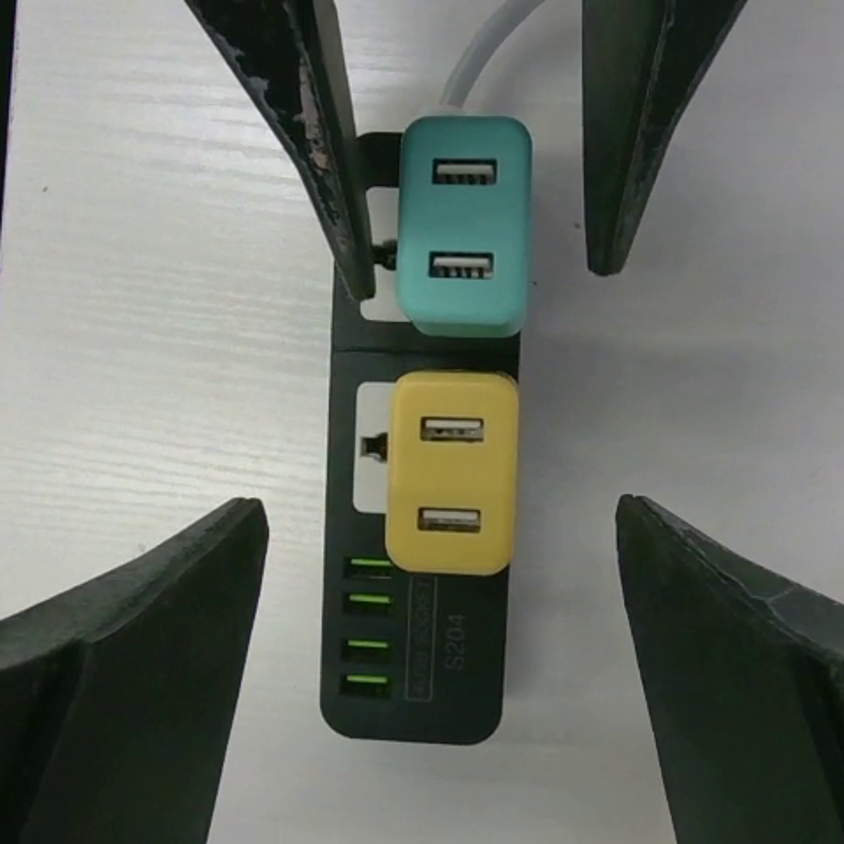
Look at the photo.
Is the yellow plug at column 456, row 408 on the gripper's line, within 3 cm? Reply YES or NO. YES
how far is the yellow plug in front of gripper along the direction its pointing 1.5 cm
